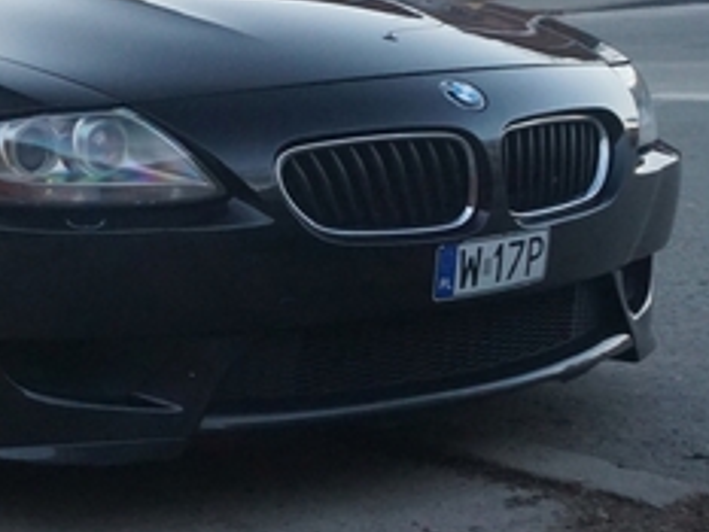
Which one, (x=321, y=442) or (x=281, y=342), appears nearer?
(x=281, y=342)

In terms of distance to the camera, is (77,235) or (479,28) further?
(479,28)

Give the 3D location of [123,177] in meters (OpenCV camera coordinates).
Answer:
(-0.44, -0.17, 4.07)

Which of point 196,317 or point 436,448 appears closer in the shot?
point 196,317

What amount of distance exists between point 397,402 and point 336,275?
14.2 inches

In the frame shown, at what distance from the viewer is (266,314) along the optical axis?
4130 millimetres

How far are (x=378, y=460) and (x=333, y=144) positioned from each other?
2.97 feet

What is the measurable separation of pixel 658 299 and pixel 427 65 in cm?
232

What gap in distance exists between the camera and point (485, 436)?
502 centimetres

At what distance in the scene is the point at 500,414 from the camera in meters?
5.23

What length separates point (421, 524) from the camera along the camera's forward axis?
435cm

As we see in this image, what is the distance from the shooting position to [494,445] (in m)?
4.93

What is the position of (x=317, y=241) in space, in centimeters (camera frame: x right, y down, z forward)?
(-7, -5, 416)

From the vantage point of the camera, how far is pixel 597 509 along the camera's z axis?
4444mm

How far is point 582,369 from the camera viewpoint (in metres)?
4.82

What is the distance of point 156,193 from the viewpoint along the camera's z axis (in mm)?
4068

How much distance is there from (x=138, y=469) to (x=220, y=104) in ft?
3.18

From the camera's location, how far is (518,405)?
5.33 m

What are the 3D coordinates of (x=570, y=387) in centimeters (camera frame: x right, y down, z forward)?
(55, 31, 557)

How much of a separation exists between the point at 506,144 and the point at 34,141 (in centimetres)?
102

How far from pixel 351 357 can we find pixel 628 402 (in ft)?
4.21
